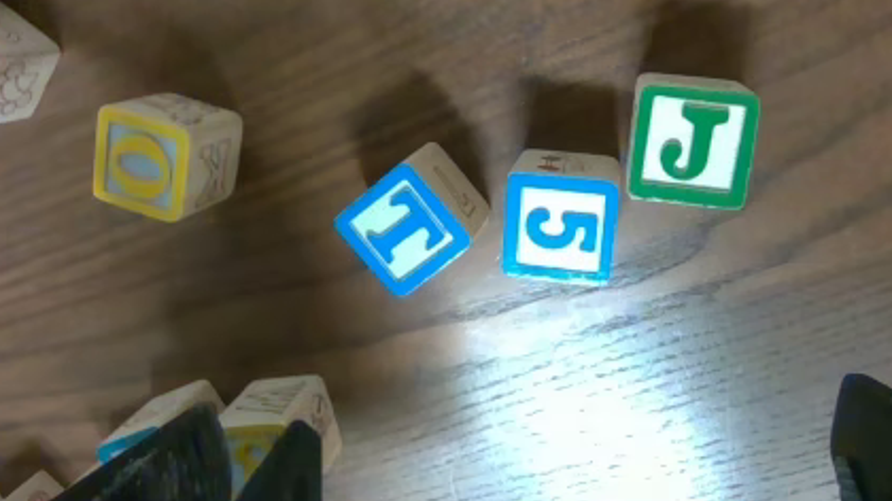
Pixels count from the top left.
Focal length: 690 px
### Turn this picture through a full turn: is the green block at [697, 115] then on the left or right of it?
right

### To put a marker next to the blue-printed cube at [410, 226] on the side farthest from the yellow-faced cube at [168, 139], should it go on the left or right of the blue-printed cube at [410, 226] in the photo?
right

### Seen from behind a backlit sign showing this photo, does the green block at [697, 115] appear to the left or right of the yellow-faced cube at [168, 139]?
left

